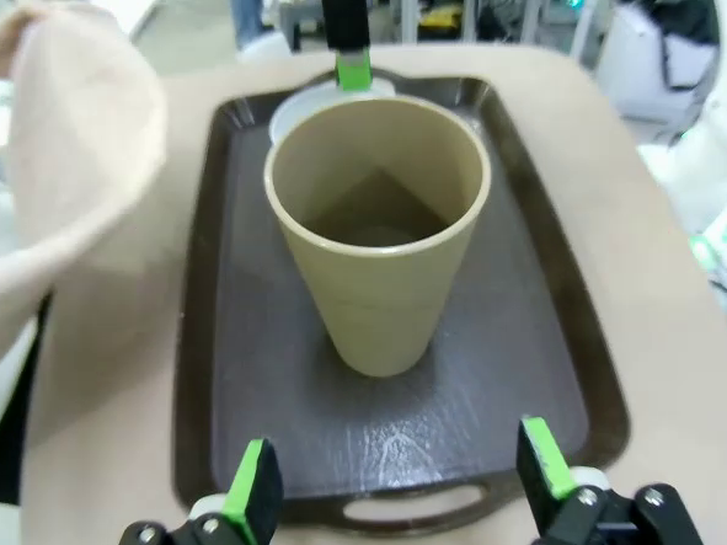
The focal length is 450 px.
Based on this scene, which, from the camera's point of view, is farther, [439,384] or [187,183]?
[187,183]

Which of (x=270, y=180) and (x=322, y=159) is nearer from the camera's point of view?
(x=270, y=180)

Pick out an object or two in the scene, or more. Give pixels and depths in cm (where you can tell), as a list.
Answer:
- tumbler (380, 223): 25.2 cm
- mat (67, 163)

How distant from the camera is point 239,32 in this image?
1.945 metres

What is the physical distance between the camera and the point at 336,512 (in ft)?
0.786

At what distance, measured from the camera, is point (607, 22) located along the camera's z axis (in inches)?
83.89

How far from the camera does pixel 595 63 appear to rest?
2064 mm

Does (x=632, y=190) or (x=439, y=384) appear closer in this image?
(x=439, y=384)

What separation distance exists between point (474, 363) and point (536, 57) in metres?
0.437

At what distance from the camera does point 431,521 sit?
216 mm

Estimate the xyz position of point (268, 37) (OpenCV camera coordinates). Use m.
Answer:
(-0.460, -1.132, 1.921)

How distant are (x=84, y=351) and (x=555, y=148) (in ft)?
1.532

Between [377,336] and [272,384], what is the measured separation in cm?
10.8

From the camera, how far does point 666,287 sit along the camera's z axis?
1.046 ft

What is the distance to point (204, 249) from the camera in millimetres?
333

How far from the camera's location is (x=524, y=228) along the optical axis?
0.351 metres

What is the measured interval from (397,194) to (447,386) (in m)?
0.130

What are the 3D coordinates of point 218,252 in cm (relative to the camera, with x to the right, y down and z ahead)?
(-11.6, -1.6, 34.6)
